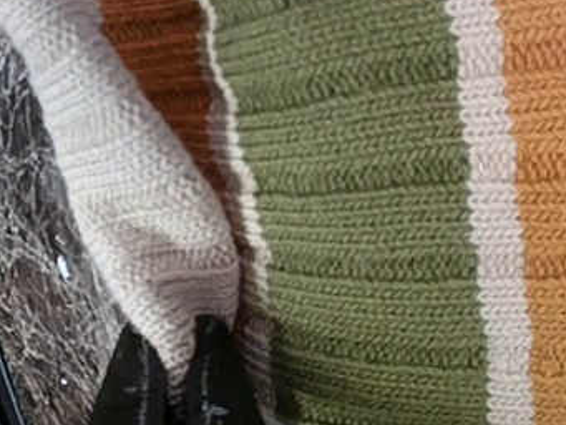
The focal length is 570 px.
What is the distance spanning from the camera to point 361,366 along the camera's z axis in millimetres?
78

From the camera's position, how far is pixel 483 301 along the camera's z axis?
0.067 m

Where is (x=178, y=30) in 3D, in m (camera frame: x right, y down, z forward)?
(-0.015, -0.027, 0.079)

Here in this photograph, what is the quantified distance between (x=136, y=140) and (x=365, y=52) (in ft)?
0.106

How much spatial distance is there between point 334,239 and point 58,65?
0.045m

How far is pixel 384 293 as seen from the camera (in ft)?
0.241

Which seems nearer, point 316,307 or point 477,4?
point 477,4

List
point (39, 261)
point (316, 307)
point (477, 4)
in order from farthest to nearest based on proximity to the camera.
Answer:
point (39, 261)
point (316, 307)
point (477, 4)

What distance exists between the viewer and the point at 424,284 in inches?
2.78

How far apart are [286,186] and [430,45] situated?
0.089 ft

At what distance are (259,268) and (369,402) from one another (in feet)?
0.084

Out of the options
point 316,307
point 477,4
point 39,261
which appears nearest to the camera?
point 477,4

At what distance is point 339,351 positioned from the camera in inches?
3.12

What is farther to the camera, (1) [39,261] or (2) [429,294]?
(1) [39,261]

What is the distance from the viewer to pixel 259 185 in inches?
3.14

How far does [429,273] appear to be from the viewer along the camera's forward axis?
70 mm

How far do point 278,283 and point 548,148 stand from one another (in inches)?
1.65

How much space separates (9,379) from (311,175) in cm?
12.4

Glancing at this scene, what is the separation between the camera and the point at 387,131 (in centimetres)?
6.8

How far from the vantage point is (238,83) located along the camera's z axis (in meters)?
0.077

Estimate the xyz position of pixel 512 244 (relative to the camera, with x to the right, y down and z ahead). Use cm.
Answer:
(2.7, 0.4, 6.4)

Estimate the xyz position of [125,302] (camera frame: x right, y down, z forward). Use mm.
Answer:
(-22, 13, 77)

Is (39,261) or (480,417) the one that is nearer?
(480,417)
